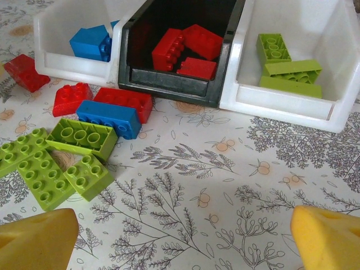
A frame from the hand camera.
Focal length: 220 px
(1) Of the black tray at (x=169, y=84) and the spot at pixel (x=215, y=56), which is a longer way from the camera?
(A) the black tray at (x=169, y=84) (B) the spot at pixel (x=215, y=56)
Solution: (B) the spot at pixel (x=215, y=56)
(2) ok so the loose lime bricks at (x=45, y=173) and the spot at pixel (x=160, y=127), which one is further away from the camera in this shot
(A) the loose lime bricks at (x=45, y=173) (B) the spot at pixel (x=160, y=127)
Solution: (B) the spot at pixel (x=160, y=127)
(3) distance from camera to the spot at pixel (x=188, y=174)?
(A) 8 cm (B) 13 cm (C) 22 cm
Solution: (C) 22 cm
